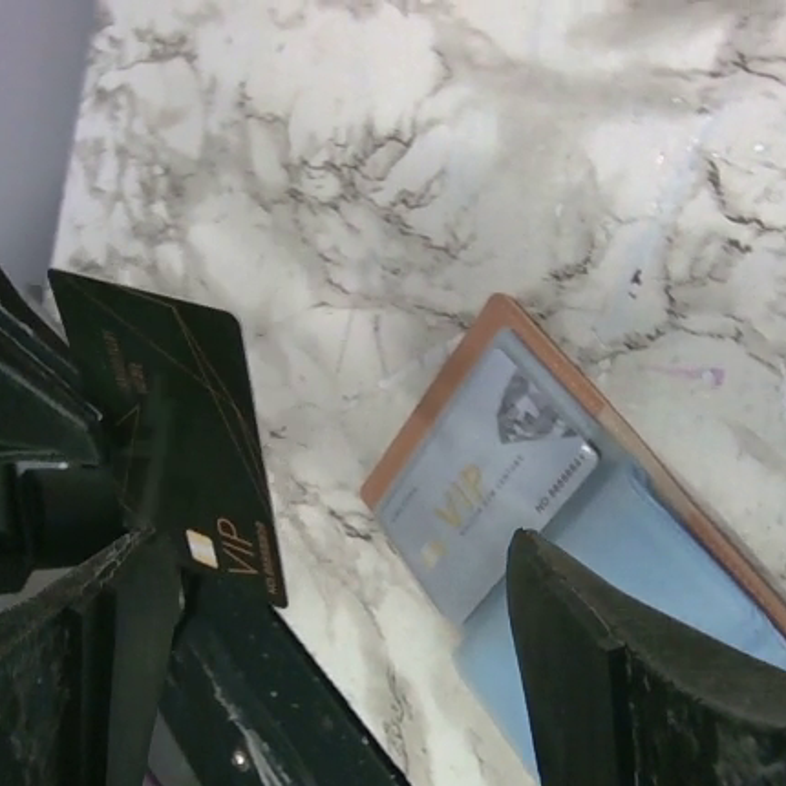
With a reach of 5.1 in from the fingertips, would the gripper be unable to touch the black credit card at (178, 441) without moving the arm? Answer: No
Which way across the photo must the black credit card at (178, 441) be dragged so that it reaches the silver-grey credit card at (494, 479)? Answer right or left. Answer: Right
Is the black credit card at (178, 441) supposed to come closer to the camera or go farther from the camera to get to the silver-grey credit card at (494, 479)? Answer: Farther
